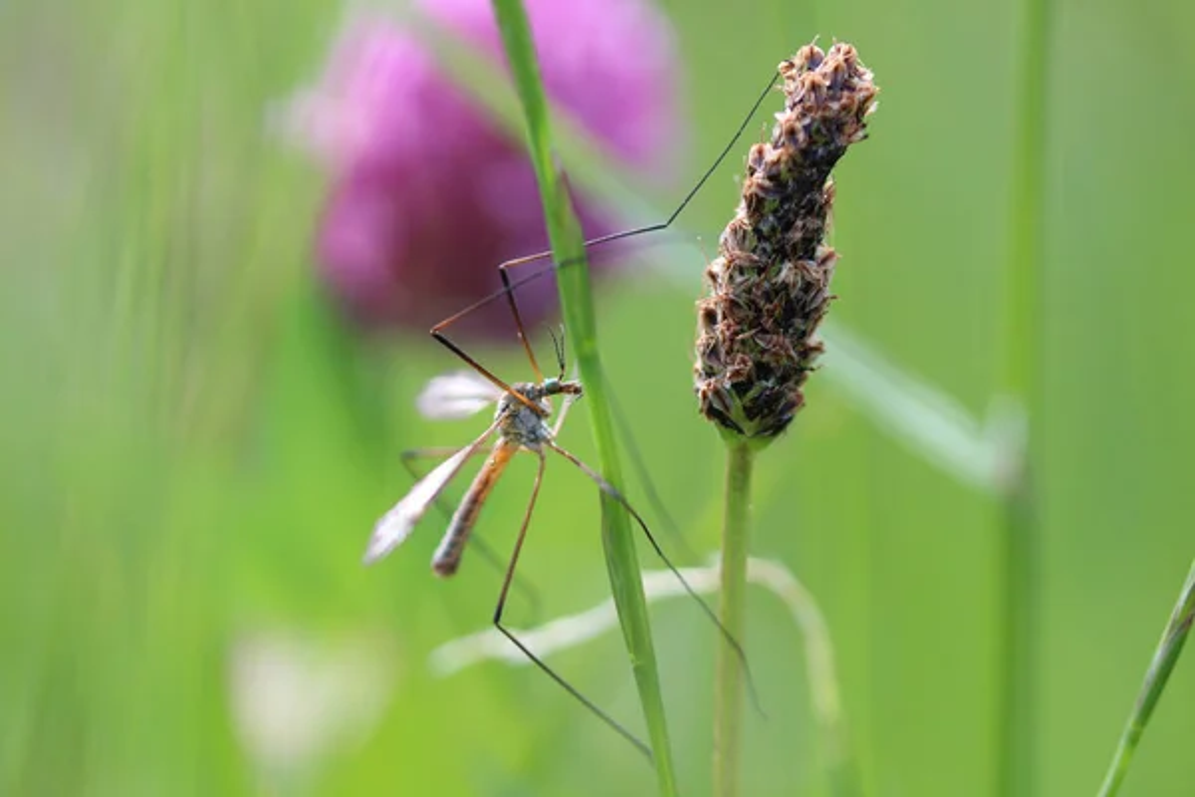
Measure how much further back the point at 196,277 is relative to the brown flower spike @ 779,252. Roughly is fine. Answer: 8 centimeters
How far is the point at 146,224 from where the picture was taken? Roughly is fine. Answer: 21 centimeters
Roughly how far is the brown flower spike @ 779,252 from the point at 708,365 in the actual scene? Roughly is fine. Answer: 1 centimeter
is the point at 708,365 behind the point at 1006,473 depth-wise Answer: No
